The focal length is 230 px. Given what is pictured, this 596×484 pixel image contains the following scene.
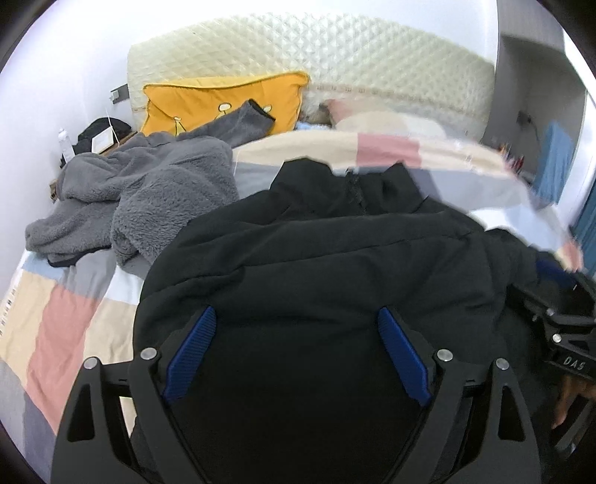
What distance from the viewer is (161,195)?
0.270m

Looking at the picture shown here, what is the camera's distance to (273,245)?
0.131m

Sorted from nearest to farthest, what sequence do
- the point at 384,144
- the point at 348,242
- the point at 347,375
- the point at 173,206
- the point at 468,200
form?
1. the point at 347,375
2. the point at 348,242
3. the point at 173,206
4. the point at 468,200
5. the point at 384,144

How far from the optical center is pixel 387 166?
46.2 centimetres

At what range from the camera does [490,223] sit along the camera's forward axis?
34.4 cm

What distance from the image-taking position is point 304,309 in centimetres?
11.2

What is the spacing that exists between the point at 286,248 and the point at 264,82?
29.48 inches

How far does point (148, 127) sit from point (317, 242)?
87.7 centimetres

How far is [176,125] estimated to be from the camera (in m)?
0.628

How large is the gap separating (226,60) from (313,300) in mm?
945

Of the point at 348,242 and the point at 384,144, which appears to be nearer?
the point at 348,242

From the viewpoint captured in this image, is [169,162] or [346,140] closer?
[169,162]

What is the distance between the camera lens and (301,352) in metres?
0.106

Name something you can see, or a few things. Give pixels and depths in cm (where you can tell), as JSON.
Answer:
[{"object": "black jacket", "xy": [335, 268], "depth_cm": 11.9}, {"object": "grey fleece garment", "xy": [141, 201], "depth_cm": 25.8}, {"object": "white bottle", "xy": [65, 143]}, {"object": "quilted cream headboard", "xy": [335, 56], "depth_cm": 64.5}, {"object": "checked bedcover", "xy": [56, 317]}, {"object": "yellow cushion", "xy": [209, 100], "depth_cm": 64.3}]

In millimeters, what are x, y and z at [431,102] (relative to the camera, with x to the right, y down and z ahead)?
(595, -622, 724)

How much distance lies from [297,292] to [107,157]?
2.037 ft

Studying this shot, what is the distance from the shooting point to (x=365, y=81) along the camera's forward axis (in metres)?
0.704

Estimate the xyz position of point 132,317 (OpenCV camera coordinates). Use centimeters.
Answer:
(-21.4, 9.4, 23.4)
